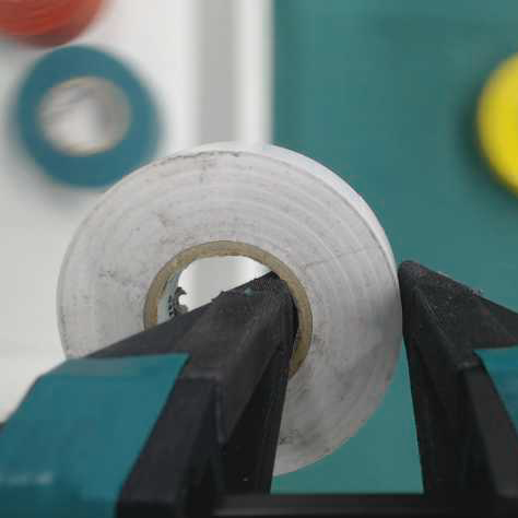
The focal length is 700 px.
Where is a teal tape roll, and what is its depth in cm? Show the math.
Pixel: (103, 164)
Opposite edges: (29, 152), (138, 79)
Size in pixels = sqrt((138 - 29)**2 + (152 - 79)**2) = 131 px
Physical size ~ 6.3 cm
Distance from the camera = focal length * physical size / size in pixels = 700 * 6.3 / 131 = 33.7 cm
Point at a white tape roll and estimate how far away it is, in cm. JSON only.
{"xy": [263, 202], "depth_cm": 13.3}
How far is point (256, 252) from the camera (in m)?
0.137
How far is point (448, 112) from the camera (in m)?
0.353
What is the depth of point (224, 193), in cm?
13.2
